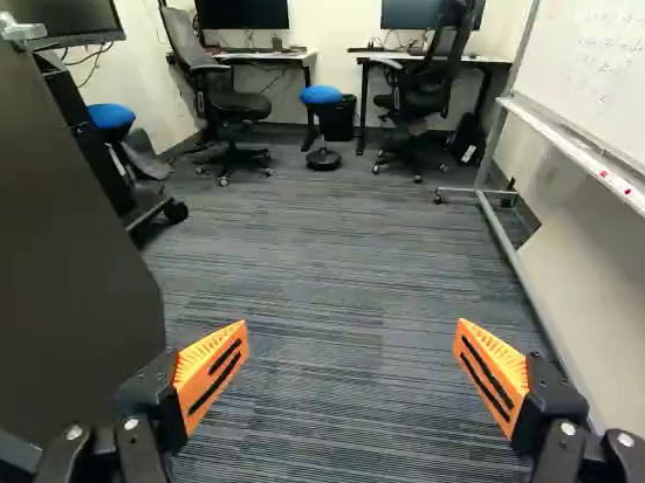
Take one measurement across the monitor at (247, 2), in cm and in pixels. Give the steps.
Real span ≈ 76.2 cm
Opposite edges: (196, 3), (287, 2)
Apparent span = √((287 - 196)² + (3 - 2)²) = 91 px
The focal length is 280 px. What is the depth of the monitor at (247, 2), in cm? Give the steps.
Depth = focal length · real span / apparent span = 280 · 76.2 / 91 = 234.5 cm
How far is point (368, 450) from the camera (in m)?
0.846
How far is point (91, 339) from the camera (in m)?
0.637
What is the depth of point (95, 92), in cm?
179.2
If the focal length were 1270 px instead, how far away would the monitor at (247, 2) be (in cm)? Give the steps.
Depth = focal length · real span / apparent span = 1270 · 76.2 / 91 = 1063.5 cm
